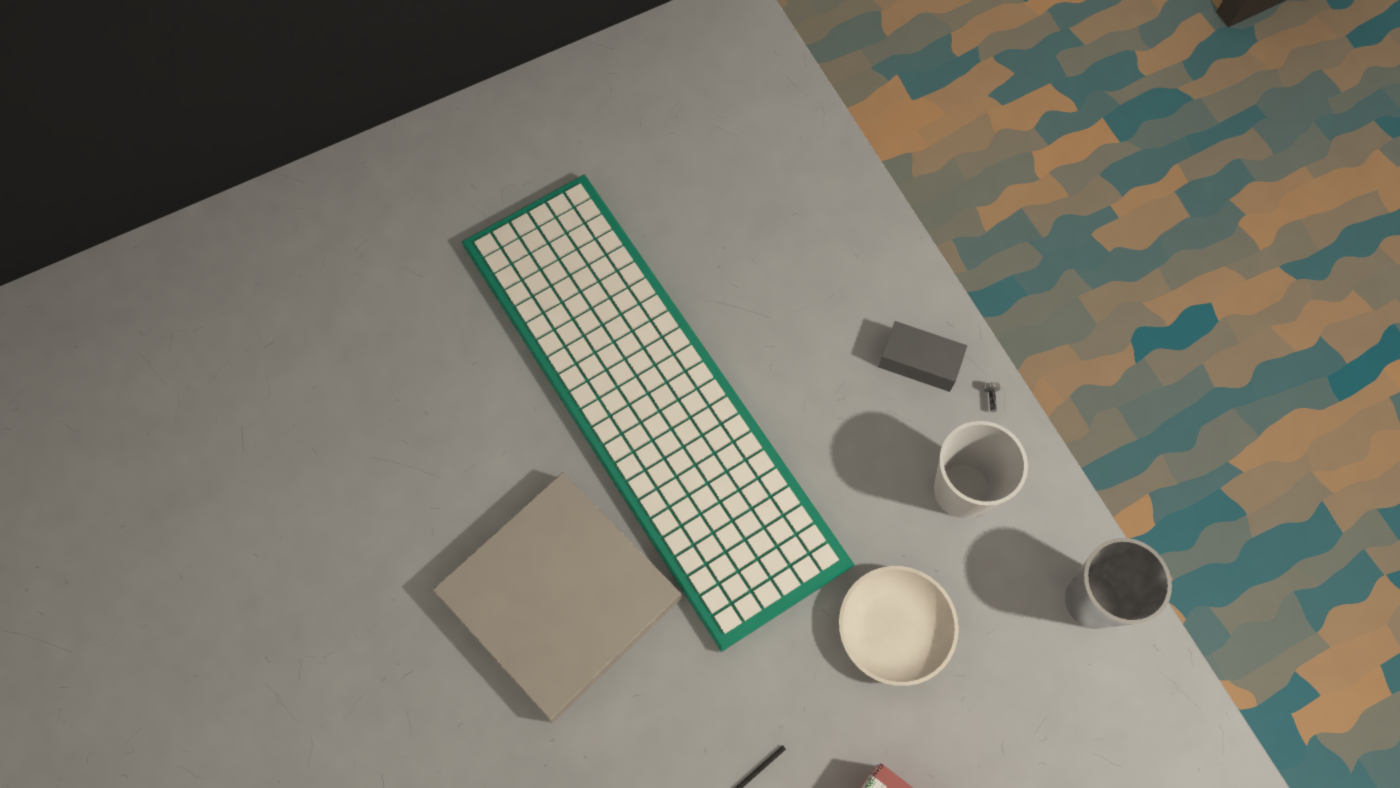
what's the real distance the bolt at pixel (992,394) to the spot at pixel (1186,414)
(in centimeters) Reply in plain English.
=> About 88.0 centimeters apart.
Distance of the box at pixel (557,596) from the lens? (in centimeters) Reply in plain English.
=> I'd say 96.1 centimeters.
From where this photo was taken, how far away is the block at pixel (922,356)? (in centimeters) Reply in plain English.
=> 103.0 centimeters from the camera.
In this picture, how far from the camera is the bolt at pixel (992,394)? (in centimeters) Reply in plain English.
=> It's roughly 103.6 centimeters from the lens.
Find the depth of the spot at pixel (735,429). (in centimeters) Reply in plain English.
=> Somewhere near 101.7 centimeters.
Estimate how far from the lens the bowl at pixel (898,625) is. (in centimeters) Reply in plain English.
=> About 97.3 centimeters from the camera.
